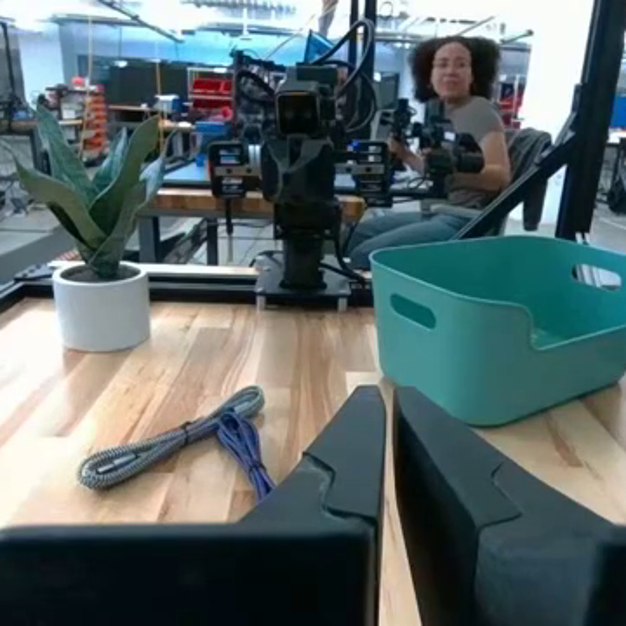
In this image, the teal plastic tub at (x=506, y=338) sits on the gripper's right.
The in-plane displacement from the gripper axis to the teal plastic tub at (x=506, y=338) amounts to 112 mm to the right and 111 mm down.
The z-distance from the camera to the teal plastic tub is 443 mm.
